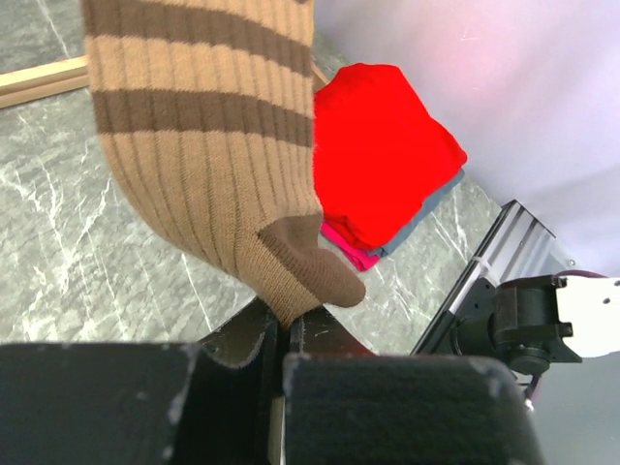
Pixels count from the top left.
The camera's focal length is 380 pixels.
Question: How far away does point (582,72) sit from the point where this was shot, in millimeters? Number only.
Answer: 476

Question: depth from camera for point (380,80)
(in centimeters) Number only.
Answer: 55.5

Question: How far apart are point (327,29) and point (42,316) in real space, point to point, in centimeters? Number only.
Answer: 59.9

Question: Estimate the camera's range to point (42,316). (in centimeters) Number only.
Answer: 33.5

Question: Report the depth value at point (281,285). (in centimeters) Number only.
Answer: 10.0

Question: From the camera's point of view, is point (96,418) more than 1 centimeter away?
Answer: Yep.

